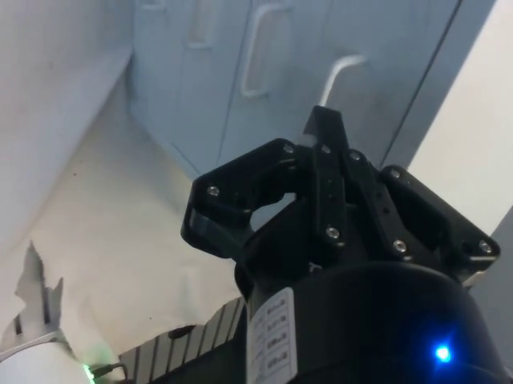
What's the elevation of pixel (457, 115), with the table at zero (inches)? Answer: 13.5
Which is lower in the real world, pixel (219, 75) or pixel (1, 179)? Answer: pixel (1, 179)
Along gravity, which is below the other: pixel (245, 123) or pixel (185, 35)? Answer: pixel (185, 35)
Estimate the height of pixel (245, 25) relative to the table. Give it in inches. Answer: 6.9
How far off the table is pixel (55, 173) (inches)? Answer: 0.7
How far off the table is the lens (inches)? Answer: 17.5
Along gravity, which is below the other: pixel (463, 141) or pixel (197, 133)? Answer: pixel (197, 133)
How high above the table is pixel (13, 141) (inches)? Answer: 0.0
